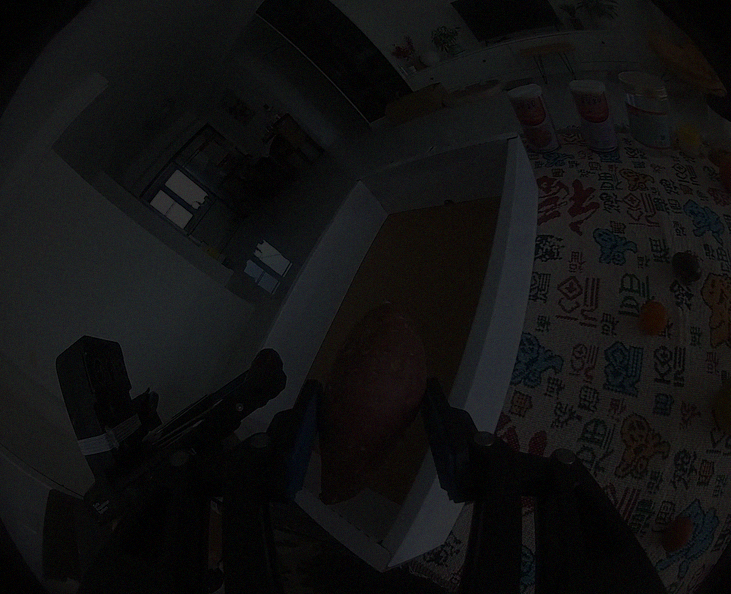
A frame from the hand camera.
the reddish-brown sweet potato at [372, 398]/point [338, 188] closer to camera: reddish-brown sweet potato at [372, 398]
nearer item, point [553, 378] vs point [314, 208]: point [553, 378]
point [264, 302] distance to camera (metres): 2.2
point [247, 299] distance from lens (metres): 2.5
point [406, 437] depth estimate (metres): 0.3
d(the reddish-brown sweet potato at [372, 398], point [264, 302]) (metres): 2.3
